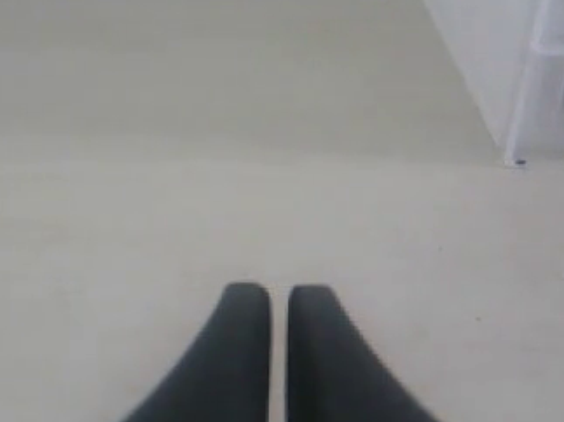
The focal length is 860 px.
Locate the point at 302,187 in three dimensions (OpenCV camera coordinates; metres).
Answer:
(0.011, -0.012, 0.452)

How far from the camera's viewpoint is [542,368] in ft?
1.16

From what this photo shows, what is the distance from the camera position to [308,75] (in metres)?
0.55

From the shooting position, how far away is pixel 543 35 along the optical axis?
43.8cm

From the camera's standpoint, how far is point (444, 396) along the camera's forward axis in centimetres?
33.9

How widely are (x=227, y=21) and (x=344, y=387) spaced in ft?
1.82

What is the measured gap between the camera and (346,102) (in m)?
0.53

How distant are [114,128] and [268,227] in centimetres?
13.0

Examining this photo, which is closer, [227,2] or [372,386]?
[372,386]

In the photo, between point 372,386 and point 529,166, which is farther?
point 529,166

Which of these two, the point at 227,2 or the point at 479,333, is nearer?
the point at 479,333

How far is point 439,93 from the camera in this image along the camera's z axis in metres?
0.53

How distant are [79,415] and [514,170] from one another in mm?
263

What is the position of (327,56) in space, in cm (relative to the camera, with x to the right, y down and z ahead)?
(3.1, -10.5, 57.5)

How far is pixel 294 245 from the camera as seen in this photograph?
1.354ft

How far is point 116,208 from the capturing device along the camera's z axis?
0.43m

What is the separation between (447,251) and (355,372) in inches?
12.88

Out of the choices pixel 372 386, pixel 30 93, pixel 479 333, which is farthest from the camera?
pixel 30 93

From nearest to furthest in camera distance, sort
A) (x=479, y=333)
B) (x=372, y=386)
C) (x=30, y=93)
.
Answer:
(x=372, y=386)
(x=479, y=333)
(x=30, y=93)

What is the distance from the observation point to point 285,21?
618mm

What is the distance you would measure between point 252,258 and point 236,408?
0.32 m

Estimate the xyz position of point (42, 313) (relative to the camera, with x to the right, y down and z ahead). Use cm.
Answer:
(-10.2, 4.3, 37.5)

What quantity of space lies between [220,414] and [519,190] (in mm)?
393
